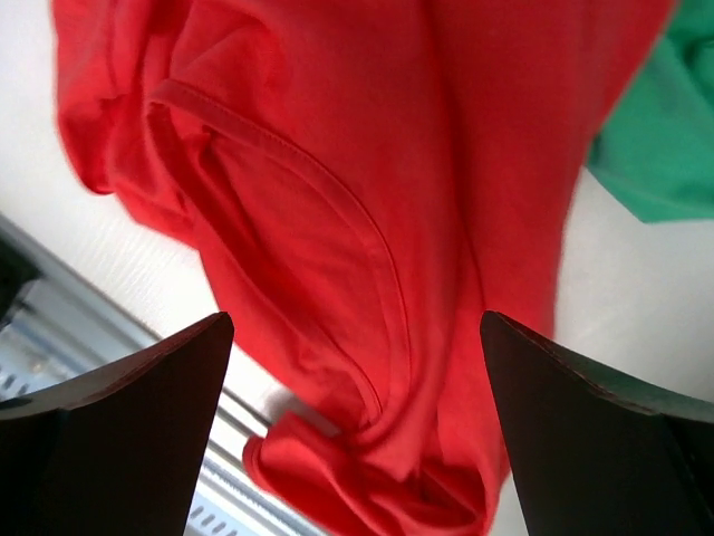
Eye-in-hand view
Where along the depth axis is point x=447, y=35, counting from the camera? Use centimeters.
14.5 centimeters
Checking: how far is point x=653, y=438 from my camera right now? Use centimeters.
6.4 centimeters
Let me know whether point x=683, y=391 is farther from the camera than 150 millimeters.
Yes
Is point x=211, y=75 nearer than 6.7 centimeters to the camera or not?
No
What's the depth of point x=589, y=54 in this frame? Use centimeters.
14.4 centimeters
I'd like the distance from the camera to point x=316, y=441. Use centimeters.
24.8 centimeters
